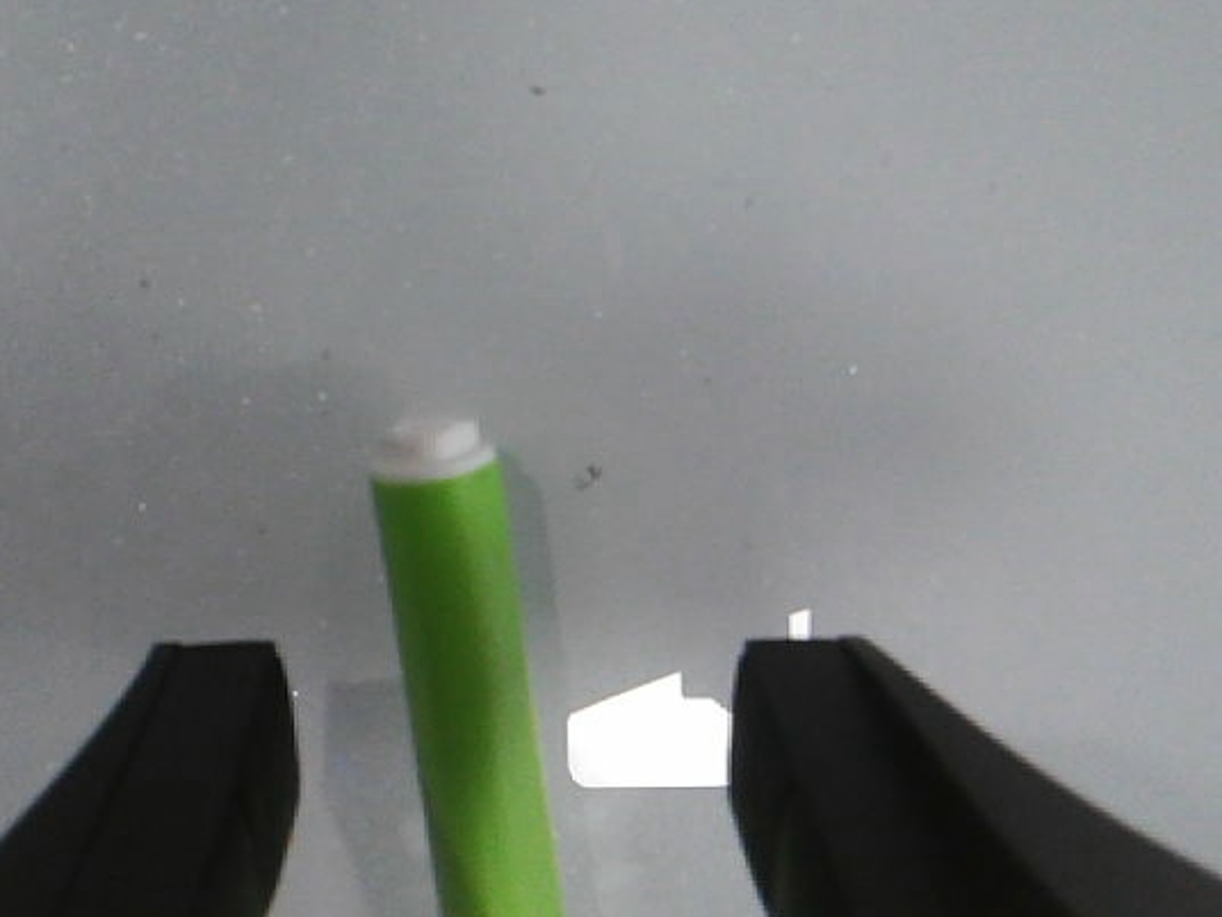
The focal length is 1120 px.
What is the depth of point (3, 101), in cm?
14.4
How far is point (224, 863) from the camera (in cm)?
8.4
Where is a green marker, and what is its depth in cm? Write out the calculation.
Position in the image: (434, 480)
Edges: (414, 720), (529, 701)
Apparent size = √((529 - 414)² + (720 - 701)²) = 117 px
Real size ≈ 1.5 cm
Distance = focal length × real size / apparent size = 1120 × 1.5 / 117 = 14.4 cm
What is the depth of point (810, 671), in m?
0.10
